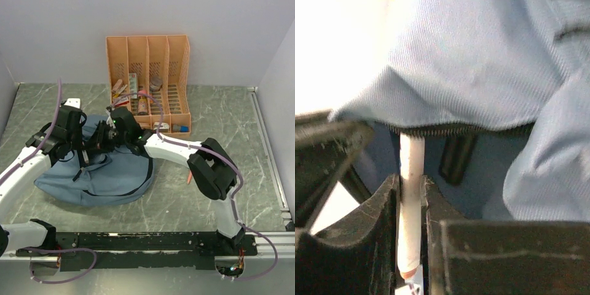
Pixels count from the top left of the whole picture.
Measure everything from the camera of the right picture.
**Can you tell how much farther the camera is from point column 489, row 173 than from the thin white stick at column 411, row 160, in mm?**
67

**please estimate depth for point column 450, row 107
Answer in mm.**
119

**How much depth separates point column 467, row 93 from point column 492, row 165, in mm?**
90

